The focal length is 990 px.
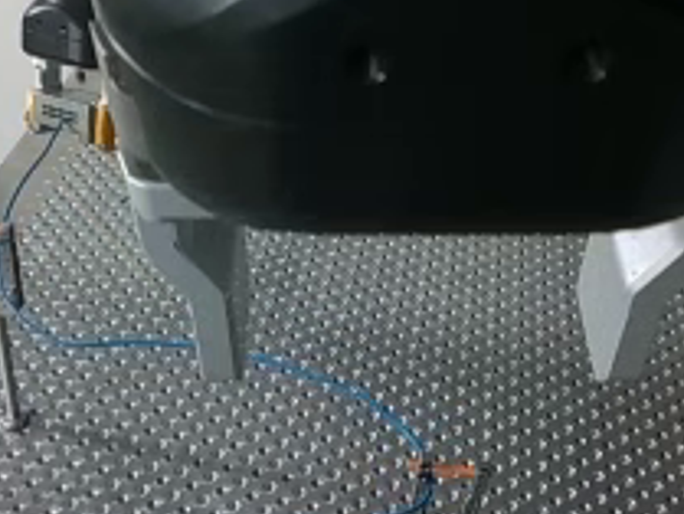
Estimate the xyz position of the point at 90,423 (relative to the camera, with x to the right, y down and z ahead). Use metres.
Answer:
(-0.173, 0.115, 0.680)

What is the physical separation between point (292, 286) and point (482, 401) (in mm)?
188

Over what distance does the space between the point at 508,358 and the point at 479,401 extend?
2.21 inches

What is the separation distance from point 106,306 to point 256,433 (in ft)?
0.58

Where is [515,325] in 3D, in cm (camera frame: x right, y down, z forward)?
(14.1, 5.6, 80.5)

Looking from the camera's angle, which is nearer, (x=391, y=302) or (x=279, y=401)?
(x=279, y=401)

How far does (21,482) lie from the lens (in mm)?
636

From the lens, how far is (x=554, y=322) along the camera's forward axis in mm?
812

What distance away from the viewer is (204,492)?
2.109 ft

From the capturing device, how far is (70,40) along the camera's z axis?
64.6 centimetres

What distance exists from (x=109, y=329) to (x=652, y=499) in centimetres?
41.4

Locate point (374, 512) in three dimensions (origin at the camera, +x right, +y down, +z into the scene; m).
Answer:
(0.021, 0.167, 0.645)

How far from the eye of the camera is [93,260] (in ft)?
2.69

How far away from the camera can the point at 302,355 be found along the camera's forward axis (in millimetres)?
755

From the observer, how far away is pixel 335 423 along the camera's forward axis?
703 mm

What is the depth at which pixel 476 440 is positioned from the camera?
2.302 feet

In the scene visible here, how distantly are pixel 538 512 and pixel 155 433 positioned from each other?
0.869 ft

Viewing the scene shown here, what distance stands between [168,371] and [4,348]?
0.13 meters

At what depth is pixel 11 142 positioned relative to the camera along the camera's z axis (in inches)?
68.74
